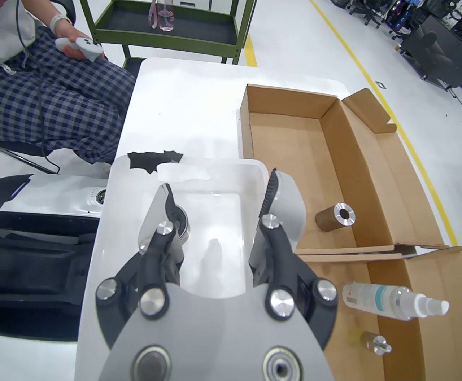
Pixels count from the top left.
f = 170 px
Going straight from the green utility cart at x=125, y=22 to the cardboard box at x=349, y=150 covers 1133 mm.
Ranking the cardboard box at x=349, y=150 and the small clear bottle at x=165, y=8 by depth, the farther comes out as the small clear bottle.
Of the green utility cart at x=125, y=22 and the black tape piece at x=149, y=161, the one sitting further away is the green utility cart.
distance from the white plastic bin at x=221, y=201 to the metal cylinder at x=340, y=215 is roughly 205 mm
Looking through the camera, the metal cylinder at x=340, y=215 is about 281 mm away.
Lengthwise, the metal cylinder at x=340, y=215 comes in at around 63 mm.
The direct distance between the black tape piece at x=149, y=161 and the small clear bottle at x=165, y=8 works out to 988 mm.
